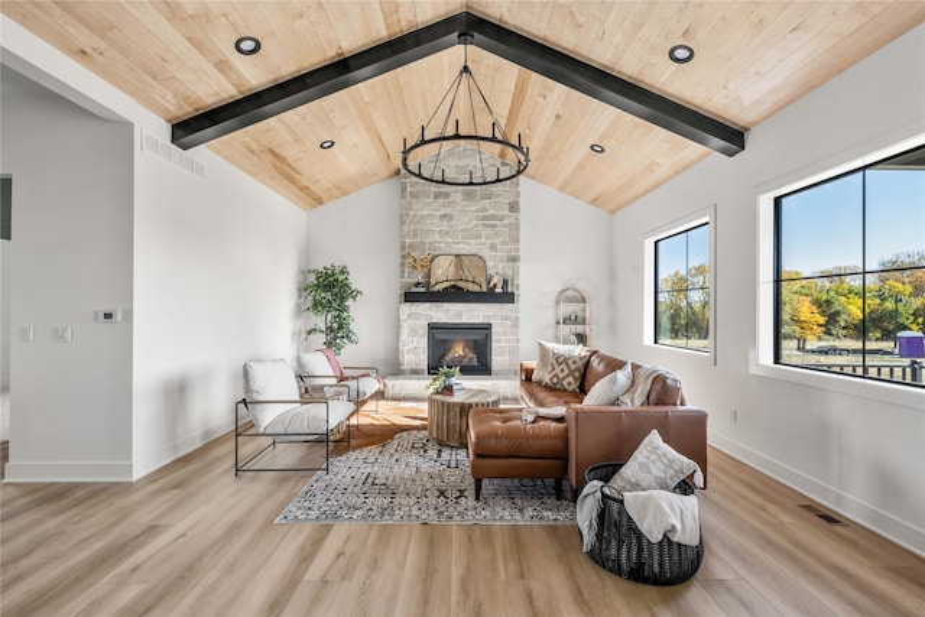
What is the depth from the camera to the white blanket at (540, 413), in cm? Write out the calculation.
Edges: (520, 415), (566, 413)
Physical span across the line of sight: about 32.1 cm
Apparent span = sqrt((566 - 520)^2 + (415 - 413)^2) = 46 px
Focal length: about 480 px
Depth = focal length * physical span / apparent span = 480 * 32.1 / 46 = 335.0 cm
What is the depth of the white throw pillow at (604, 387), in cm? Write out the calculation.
Edges: (582, 403), (632, 368)
Physical span across the line of sight: about 42.7 cm
Apparent span = sqrt((632 - 582)^2 + (403 - 368)^2) = 61 px
Depth = focal length * physical span / apparent span = 480 * 42.7 / 61 = 336.0 cm
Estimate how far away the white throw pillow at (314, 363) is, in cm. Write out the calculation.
Edges: (298, 365), (331, 366)
Physical span across the line of sight: about 36.7 cm
Apparent span = sqrt((331 - 298)^2 + (366 - 365)^2) = 33 px
Depth = focal length * physical span / apparent span = 480 * 36.7 / 33 = 533.8 cm
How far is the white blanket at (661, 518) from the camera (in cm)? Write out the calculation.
Edges: (625, 510), (699, 510)
Physical span across the line of sight: about 33.9 cm
Apparent span = 699 - 625 = 74 px
Depth = focal length * physical span / apparent span = 480 * 33.9 / 74 = 219.9 cm
